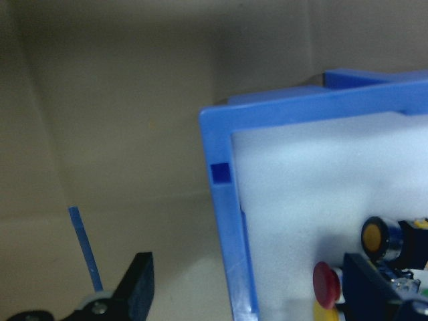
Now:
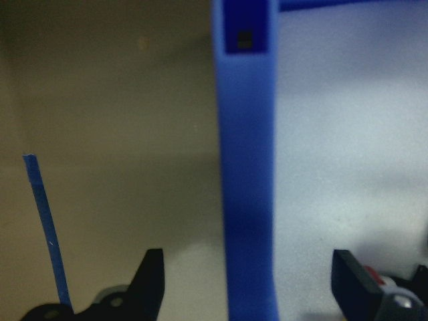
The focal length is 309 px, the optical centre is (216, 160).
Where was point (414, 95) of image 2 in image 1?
[341, 143]
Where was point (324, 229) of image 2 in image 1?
[293, 238]
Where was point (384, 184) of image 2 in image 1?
[330, 203]
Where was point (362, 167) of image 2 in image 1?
[313, 193]
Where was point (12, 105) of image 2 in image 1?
[58, 173]
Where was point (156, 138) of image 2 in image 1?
[166, 186]
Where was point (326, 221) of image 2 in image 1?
[294, 233]
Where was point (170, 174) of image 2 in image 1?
[179, 211]
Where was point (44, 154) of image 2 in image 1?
[83, 206]
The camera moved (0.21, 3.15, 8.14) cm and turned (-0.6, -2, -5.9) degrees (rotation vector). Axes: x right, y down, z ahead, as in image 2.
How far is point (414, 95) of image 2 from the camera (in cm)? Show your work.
In image 1: (341, 143)
Lens distortion: small
Corrected for the turn = (341, 143) rotated by (0.6, 2, 5.9) degrees = (355, 153)
Disparity in x = 355 − 414 = -59 px
Pixels from centre = 355 − 216 = 139 px
Depth = (focal length × move right − pixels from centre × move ahead) ÷ disparity = (309 × 0.21 − 139 × 8.14) ÷ (-59) = (64.89 − 1131.46) ÷ (-59) = -1066.57 ÷ (-59) = 18.1 cm
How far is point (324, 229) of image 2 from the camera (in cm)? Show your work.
In image 1: (293, 238)
Lens distortion: small
Corrected for the turn = (293, 238) rotated by (0.6, 2, 5.9) degrees = (296, 243)
Disparity in x = 296 − 324 = -28 px
Pixels from centre = 296 − 216 = 80 px
Depth = (focal length × move right − pixels from centre × move ahead) ÷ disparity = (309 × 0.21 − 80 × 8.14) ÷ (-28) = (64.89 − 651.2) ÷ (-28) = -586.31 ÷ (-28) = 20.9 cm
